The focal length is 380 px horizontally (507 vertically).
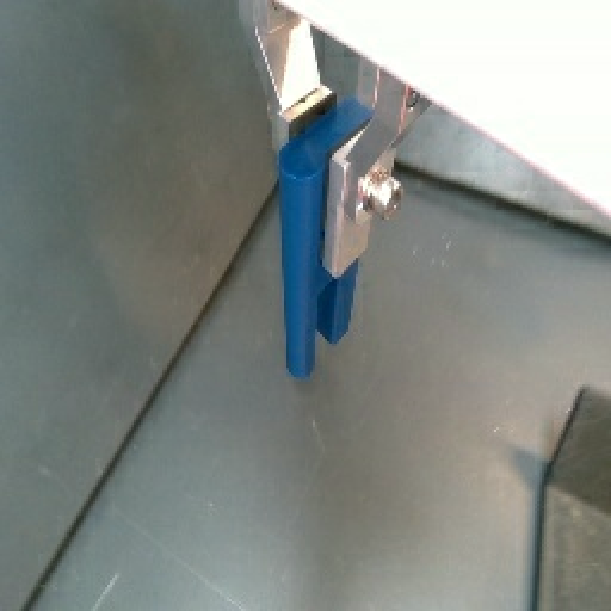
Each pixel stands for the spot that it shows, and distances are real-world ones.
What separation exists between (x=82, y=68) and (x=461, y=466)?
262 millimetres

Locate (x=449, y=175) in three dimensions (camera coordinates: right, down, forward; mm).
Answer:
(115, -76, 282)

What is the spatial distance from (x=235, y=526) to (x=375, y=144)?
0.154 meters

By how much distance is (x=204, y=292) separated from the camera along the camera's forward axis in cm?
24.1

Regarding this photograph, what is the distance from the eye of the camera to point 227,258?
0.254m

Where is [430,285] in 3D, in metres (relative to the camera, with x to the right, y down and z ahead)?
(0.089, -0.012, 0.251)

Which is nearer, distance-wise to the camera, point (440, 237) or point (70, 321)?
point (70, 321)

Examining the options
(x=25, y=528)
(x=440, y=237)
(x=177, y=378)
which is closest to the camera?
(x=25, y=528)

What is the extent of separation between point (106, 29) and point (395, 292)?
0.212m

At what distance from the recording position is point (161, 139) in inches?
9.07

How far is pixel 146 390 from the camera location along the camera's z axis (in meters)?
0.212

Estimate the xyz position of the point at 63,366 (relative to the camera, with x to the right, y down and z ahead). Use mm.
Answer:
(-118, 22, 187)

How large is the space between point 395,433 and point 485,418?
5.2 cm

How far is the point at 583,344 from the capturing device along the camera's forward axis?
227 millimetres

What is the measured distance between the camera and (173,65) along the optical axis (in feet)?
0.784

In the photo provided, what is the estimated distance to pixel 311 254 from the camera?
14.2 cm

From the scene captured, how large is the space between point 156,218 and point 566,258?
0.900 ft

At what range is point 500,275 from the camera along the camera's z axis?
0.252 m

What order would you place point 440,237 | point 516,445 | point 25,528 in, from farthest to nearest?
point 440,237 → point 516,445 → point 25,528

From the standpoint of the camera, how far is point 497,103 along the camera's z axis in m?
0.068

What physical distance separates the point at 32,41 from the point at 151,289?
0.362 feet

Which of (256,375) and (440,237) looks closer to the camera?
(256,375)

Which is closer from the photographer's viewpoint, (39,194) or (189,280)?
(39,194)
